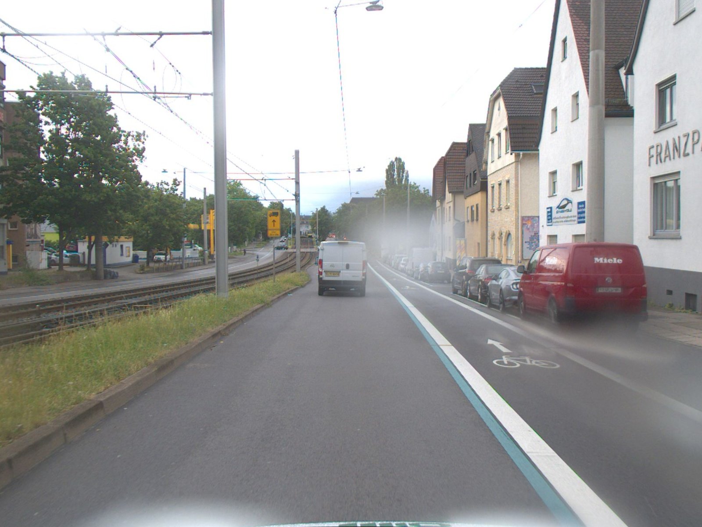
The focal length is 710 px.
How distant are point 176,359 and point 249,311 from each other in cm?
896

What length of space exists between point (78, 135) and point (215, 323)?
153ft

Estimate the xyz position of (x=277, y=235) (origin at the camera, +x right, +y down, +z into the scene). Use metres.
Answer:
(-3.59, -1.29, 34.51)

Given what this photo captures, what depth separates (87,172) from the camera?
52244 millimetres

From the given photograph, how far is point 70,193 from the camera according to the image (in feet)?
171

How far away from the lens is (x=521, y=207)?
144 feet

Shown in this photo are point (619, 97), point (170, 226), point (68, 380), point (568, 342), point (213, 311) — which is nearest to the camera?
point (68, 380)

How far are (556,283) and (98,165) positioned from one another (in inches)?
1775

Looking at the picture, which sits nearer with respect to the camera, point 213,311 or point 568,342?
point 568,342

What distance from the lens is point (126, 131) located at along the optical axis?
59.1 meters

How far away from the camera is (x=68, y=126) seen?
172 feet

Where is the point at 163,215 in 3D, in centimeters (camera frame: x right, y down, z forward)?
(-1984, -481, 7520)

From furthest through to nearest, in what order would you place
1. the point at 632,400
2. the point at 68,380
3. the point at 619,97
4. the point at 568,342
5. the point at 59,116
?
1. the point at 59,116
2. the point at 619,97
3. the point at 568,342
4. the point at 632,400
5. the point at 68,380

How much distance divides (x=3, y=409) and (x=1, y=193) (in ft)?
170

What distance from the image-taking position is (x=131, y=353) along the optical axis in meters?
9.65

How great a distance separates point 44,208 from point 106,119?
26.3 ft

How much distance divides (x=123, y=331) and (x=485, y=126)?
45.0 metres

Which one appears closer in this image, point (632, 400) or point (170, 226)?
point (632, 400)

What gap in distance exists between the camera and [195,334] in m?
12.5

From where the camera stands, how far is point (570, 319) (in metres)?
15.3

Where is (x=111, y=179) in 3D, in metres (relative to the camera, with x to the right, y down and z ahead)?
(-18.34, -6.11, 54.43)

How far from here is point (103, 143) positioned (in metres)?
54.9

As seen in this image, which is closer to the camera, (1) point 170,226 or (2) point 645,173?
(2) point 645,173
